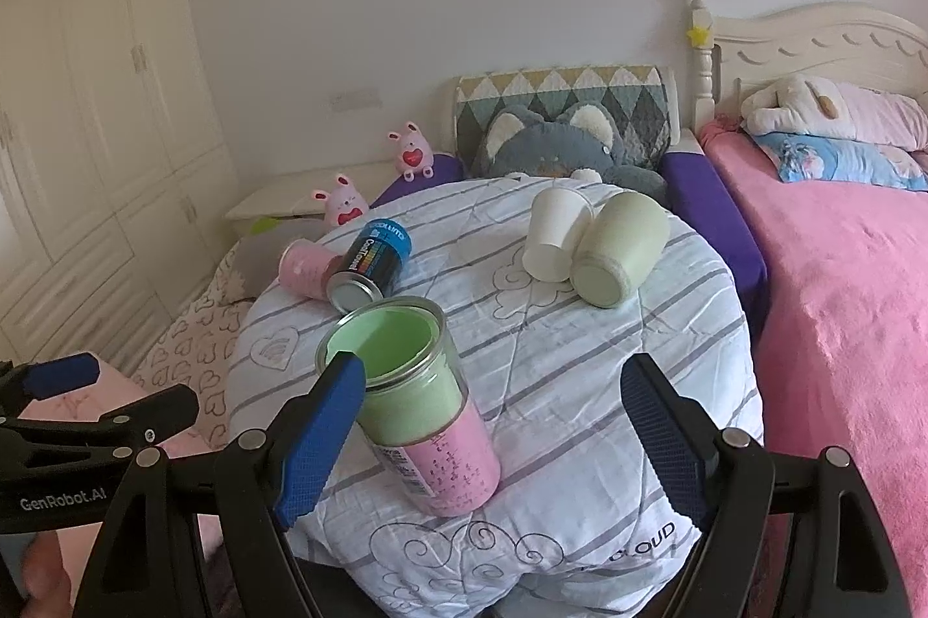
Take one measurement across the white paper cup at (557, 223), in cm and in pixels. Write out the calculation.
True span ≈ 10.3 cm
Edge pixels: (539, 280), (569, 189)
Apparent span = √((569 - 539)² + (280 - 189)²) = 96 px
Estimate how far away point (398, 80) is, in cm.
140.6
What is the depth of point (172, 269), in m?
1.50
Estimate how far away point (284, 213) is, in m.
1.39
